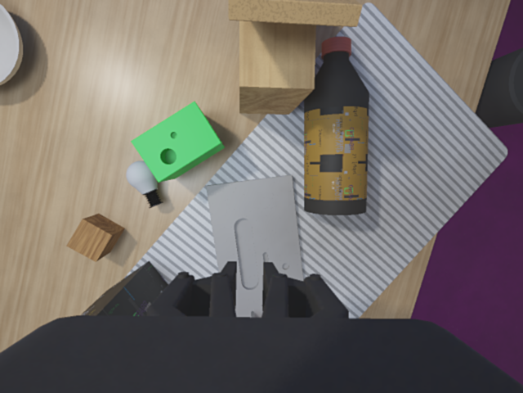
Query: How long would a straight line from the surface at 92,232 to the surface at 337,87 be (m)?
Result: 0.286
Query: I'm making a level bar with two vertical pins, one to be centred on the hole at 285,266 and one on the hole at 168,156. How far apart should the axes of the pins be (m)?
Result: 0.176
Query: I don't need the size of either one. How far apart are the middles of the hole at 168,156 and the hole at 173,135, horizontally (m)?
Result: 0.020
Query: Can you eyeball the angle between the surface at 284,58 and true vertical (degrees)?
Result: 90
